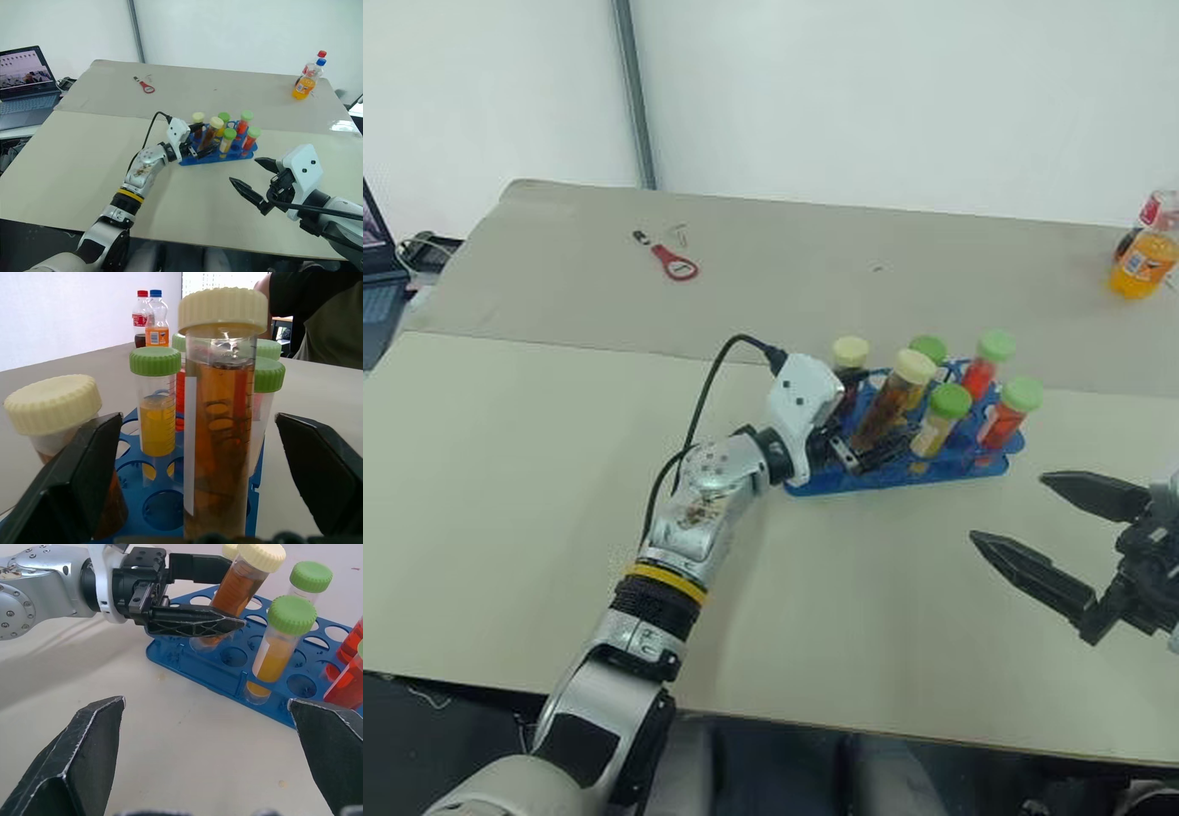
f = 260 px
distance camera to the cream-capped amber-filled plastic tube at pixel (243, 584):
19.2 centimetres
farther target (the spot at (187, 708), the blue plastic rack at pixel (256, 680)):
The spot at (187, 708)
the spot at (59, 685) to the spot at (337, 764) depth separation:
21.0 centimetres
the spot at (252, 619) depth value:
29.1 centimetres
